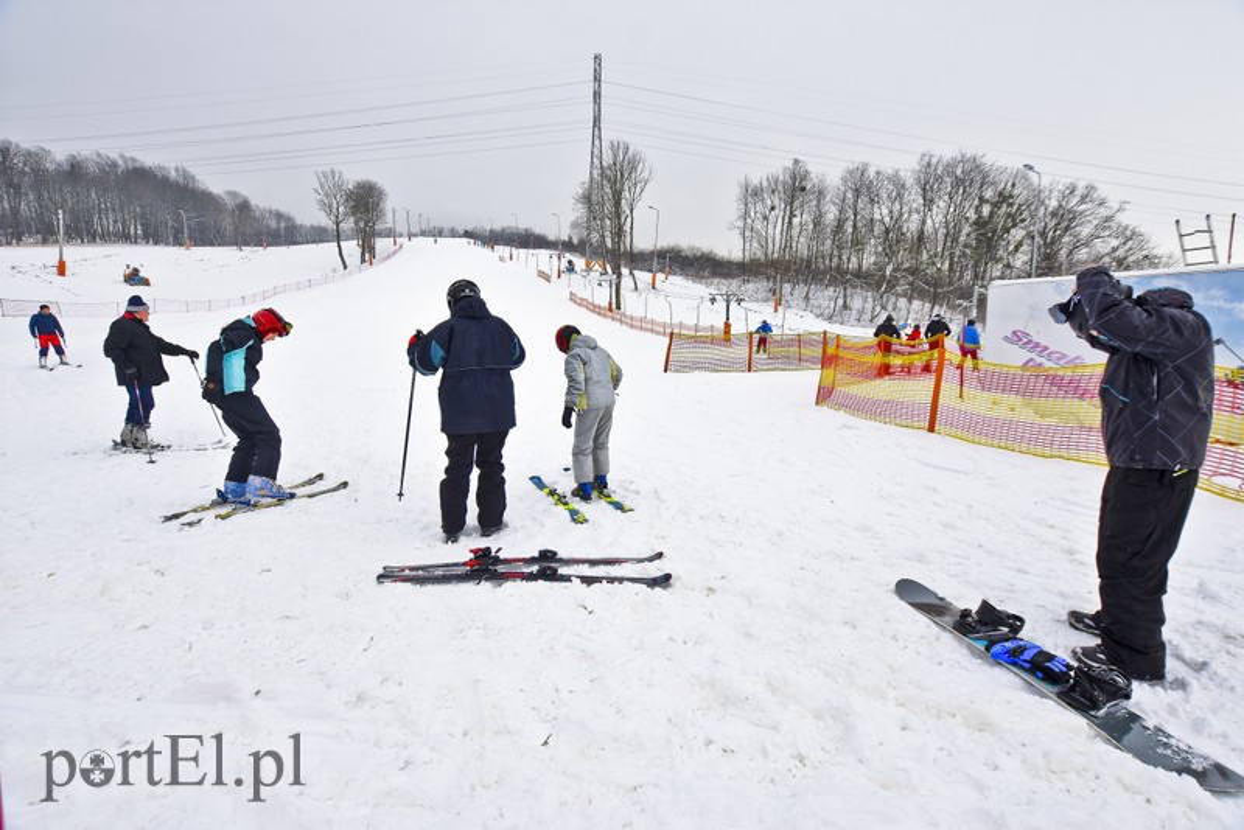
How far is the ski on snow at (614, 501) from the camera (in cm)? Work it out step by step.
Edges: (594, 490), (630, 512)
Actual span ≈ 41.1 cm
Span in pixels = √((630 - 594)² + (512 - 490)²) = 42 px
Focal length ≈ 520 px
Depth = focal length · actual span / span in pixels = 520 · 41.1 / 42 = 508.9 cm
